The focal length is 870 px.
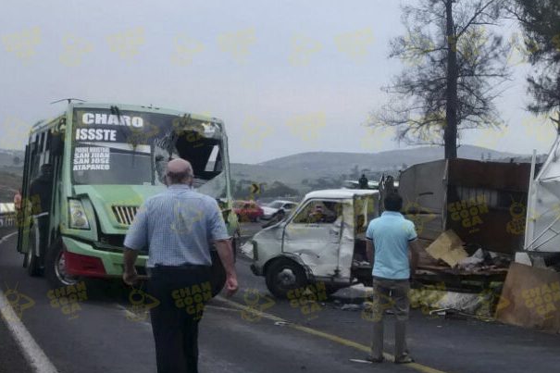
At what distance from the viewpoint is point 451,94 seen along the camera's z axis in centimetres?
2894

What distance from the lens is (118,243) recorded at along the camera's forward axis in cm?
1368

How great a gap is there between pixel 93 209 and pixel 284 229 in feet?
11.4

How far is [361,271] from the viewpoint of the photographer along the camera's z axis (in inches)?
593

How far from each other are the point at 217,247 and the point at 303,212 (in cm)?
895

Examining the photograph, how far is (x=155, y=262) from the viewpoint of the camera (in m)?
6.43

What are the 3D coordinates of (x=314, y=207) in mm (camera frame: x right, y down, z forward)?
(603, 375, 15423)

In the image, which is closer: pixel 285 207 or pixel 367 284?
pixel 367 284

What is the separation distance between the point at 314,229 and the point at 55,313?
4.84 metres

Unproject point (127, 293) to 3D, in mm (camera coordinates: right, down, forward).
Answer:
(-2684, 1887, 15370)

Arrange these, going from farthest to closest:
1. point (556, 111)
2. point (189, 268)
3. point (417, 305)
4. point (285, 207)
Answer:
point (285, 207) > point (556, 111) > point (417, 305) > point (189, 268)

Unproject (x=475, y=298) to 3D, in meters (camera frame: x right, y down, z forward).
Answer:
(3.21, 1.84, 14.43)

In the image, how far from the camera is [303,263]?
1526cm

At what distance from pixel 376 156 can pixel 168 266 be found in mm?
74251

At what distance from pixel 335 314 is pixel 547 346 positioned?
3759 millimetres

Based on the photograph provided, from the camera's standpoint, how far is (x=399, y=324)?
906 centimetres

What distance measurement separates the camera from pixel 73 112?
14.7m

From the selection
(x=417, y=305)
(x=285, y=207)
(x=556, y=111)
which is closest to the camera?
(x=417, y=305)

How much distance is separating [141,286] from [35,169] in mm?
4856

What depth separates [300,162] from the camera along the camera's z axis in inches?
3061

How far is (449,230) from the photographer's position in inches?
635

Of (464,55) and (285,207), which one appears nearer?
(464,55)

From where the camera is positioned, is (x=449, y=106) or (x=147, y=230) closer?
(x=147, y=230)
